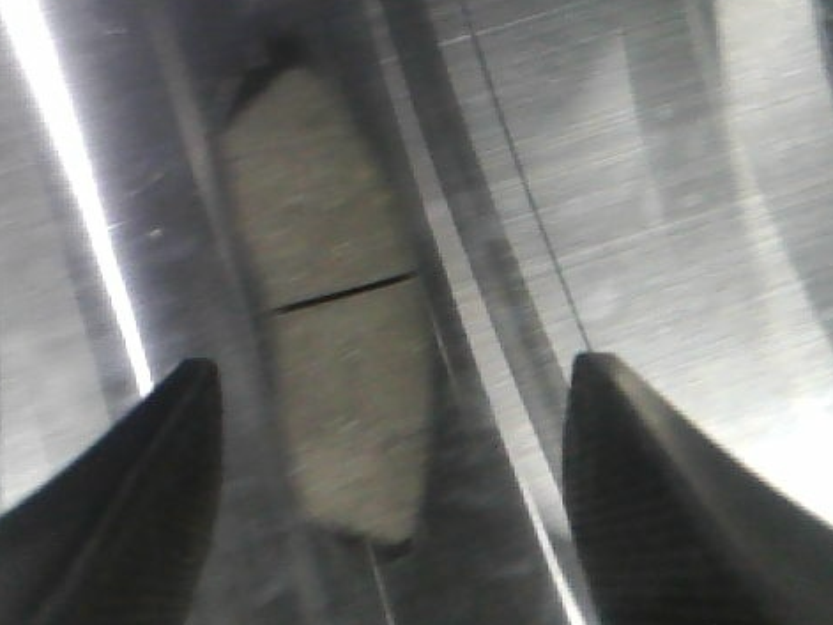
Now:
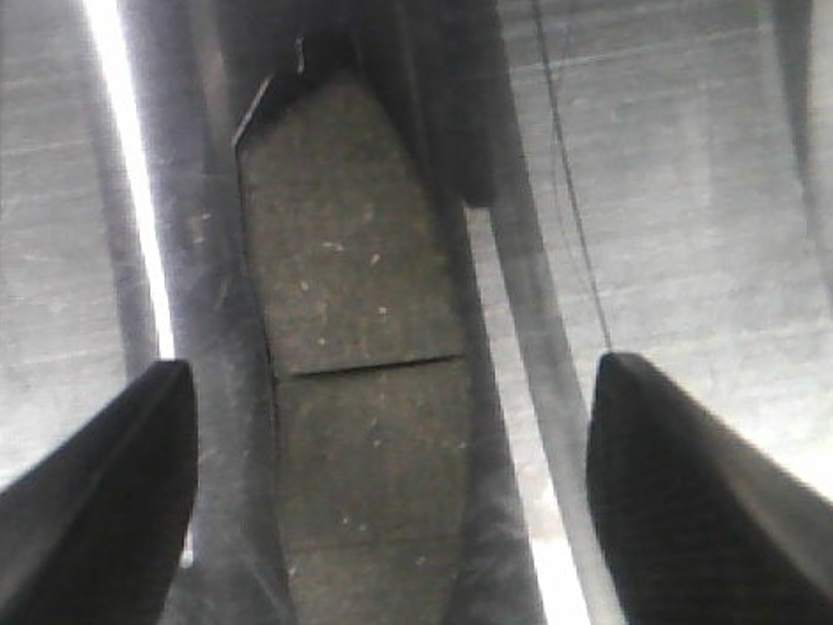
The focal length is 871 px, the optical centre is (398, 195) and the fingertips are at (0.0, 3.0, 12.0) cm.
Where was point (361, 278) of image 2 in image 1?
[324, 221]
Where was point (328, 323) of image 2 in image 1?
[301, 261]
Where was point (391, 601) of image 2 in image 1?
[377, 488]
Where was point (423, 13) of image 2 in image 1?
[354, 10]
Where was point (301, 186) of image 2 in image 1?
[267, 154]
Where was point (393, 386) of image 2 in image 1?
[360, 308]
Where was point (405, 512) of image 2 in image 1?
[382, 408]
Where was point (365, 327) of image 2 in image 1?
[332, 260]
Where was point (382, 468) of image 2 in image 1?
[359, 377]
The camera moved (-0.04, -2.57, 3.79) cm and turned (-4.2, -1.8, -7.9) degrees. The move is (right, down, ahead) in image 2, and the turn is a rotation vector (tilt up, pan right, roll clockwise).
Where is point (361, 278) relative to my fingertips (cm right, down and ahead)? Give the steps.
Same point in image 1: (324, 221)
Lens distortion: small
With the camera's turn undone = (324, 221) rotated by (4.2, 1.8, 7.9) degrees = (353, 149)
Disparity in y = 149 - 278 = -129 px
Pixels from centre = 149 - 195 = -46 px
Depth = (focal length × move down - pixels from centre × move ahead) / disparity = (871 × (-2.57) - (-46) × 3.79) / (-129) = (-2238.47 - (-174.34)) / (-129) = -2064.13 / (-129) = 16.0 cm
Right of the camera = (x - centre x) × depth / focal length = (361 - 398) × 16.0 / 871 = -0.7 cm
Down from the camera = (y - centre y) × depth / focal length = (278 - 195) × 16.0 / 871 = 1.5 cm
Offset = (right, down, depth) - fingertips = (-0.7, 1.5, 16.0) - (0.0, 3.0, 12.0) = (-0.7, -1.5, 4.0) cm
Would closing now pinch that exact spot? no
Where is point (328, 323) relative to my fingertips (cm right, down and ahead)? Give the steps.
Same point in image 1: (301, 261)
Lens distortion: small
With the camera's turn undone = (301, 261) rotated by (4.2, 1.8, 7.9) degrees = (325, 185)
Disparity in y = 185 - 323 = -138 px
Pixels from centre = 185 - 195 = -10 px
Depth = (focal length × move down - pixels from centre × move ahead) / disparity = (871 × (-2.57) - (-10) × 3.79) / (-138) = (-2238.47 - (-37.9)) / (-138) = -2200.57 / (-138) = 15.9 cm
Right of the camera = (x - centre x) × depth / focal length = (328 - 398) × 15.9 / 871 = -1.3 cm
Down from the camera = (y - centre y) × depth / focal length = (323 - 195) × 15.9 / 871 = 2.3 cm
Offset = (right, down, depth) - fingertips = (-1.3, 2.3, 15.9) - (0.0, 3.0, 12.0) = (-1.3, -0.7, 3.9) cm
Would closing now pinch that exact spot? no
